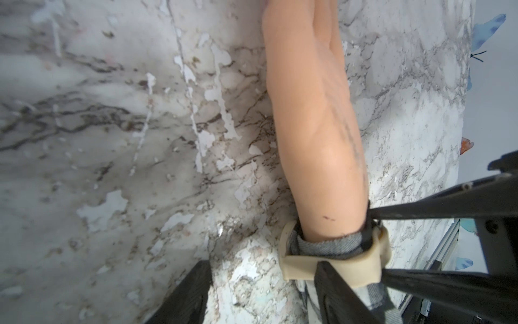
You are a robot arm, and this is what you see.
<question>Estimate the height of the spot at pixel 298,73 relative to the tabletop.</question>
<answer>It's 0.039 m up.</answer>
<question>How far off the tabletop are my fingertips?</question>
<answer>The tips are 0.020 m up.</answer>
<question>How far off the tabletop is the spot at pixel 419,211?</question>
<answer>It's 0.060 m up.</answer>
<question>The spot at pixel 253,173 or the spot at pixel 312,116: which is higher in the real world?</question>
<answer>It's the spot at pixel 312,116.</answer>
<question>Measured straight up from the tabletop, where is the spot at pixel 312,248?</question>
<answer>It's 0.037 m up.</answer>
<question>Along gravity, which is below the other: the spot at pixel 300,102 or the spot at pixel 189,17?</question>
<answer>The spot at pixel 189,17 is lower.</answer>
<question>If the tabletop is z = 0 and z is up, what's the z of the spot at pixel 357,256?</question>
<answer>Its height is 0.051 m.</answer>
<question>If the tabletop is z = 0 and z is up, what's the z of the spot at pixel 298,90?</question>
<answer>It's 0.039 m up.</answer>
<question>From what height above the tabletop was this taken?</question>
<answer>The camera is at 0.093 m.</answer>
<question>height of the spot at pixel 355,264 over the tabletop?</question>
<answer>It's 0.052 m up.</answer>
